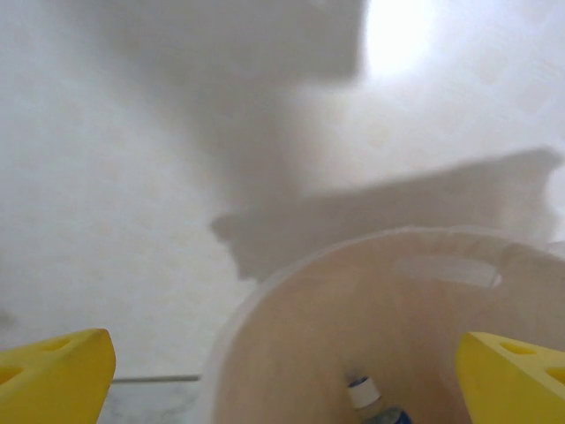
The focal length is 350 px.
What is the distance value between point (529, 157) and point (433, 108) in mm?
103

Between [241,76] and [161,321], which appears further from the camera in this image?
[161,321]

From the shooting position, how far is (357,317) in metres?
0.342

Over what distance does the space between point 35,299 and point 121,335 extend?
147 mm

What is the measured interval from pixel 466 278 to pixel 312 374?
168 mm

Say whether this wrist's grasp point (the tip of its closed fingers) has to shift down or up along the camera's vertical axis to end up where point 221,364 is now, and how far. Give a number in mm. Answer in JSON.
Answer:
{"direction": "down", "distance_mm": 69}

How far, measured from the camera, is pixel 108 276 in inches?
19.57

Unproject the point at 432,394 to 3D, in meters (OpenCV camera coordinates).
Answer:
(0.160, 0.191, 0.367)

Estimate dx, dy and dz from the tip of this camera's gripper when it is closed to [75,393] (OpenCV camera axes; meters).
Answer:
(-0.048, 0.005, -0.015)

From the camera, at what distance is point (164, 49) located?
30.1 cm

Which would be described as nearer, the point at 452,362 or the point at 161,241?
the point at 452,362

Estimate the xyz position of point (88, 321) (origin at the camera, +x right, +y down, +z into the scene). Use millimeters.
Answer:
(-322, 178, 573)

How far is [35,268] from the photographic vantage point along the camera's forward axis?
51.2 cm

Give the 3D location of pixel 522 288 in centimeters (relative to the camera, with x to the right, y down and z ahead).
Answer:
(18.6, 5.7, 26.6)

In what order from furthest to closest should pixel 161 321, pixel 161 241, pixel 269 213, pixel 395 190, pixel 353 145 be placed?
pixel 161 321 → pixel 161 241 → pixel 269 213 → pixel 395 190 → pixel 353 145

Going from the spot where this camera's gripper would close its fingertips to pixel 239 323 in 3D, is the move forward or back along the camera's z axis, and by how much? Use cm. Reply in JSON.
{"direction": "forward", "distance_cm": 17.7}

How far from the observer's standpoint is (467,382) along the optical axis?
0.090 meters

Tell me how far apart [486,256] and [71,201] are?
44.9 cm

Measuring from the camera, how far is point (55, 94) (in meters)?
0.340

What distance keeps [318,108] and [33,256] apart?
0.459m

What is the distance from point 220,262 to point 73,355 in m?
0.371

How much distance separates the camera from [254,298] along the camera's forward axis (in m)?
0.288

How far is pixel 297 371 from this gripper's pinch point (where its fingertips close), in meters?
0.252

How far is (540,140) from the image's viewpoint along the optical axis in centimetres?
30.6

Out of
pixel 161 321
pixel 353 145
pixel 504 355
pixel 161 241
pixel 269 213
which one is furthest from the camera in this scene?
pixel 161 321

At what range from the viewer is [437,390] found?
36.8 cm

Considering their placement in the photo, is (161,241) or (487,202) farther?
(161,241)
